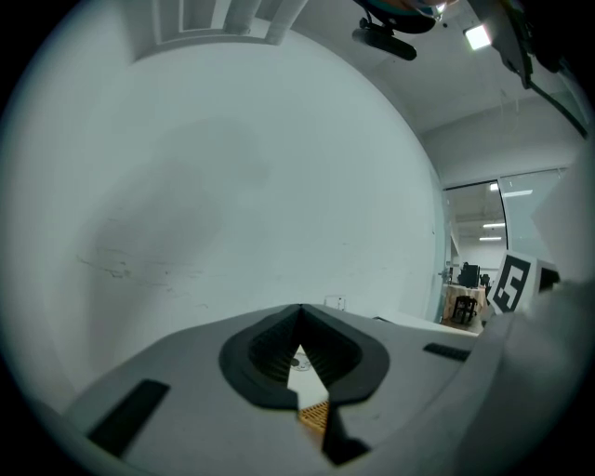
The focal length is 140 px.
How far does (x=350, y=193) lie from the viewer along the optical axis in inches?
18.72

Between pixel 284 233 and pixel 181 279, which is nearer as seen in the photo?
pixel 181 279

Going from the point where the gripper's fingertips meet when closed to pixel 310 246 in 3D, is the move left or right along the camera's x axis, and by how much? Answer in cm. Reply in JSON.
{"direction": "right", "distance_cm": 2.9}

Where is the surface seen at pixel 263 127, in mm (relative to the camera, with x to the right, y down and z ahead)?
(-96, -309, 330)

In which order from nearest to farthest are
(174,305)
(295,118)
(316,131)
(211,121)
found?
(174,305) < (211,121) < (295,118) < (316,131)

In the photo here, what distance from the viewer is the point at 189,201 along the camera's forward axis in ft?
0.825

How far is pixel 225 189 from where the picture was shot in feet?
0.947

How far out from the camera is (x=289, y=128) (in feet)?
1.209

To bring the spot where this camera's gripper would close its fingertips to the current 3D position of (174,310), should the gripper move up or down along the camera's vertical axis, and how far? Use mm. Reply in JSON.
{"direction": "down", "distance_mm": 104}

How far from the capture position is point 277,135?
34.9 centimetres

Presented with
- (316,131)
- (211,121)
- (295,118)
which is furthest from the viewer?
(316,131)

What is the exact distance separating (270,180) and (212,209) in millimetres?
156

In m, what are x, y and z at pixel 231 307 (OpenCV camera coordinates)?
(-0.151, 0.159, 0.282)

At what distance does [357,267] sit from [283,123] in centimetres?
54.1

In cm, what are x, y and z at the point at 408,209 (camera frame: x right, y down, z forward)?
(68.8, -17.3, 73.1)

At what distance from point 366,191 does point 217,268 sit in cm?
57.5

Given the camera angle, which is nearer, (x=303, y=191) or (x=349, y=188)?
(x=303, y=191)

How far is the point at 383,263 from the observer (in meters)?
0.565

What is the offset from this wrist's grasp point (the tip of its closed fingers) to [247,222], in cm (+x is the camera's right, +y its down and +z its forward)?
(-12.3, -8.7, 20.2)

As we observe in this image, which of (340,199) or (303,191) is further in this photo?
(340,199)

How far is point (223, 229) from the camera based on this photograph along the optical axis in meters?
0.286

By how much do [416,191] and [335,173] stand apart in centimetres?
88.5

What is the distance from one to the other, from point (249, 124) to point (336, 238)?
0.422 m

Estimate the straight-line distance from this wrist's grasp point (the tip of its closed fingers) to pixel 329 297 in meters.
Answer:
0.346

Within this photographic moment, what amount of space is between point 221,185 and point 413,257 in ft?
3.458

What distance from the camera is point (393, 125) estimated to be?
774 millimetres

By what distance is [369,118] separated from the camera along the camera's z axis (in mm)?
597
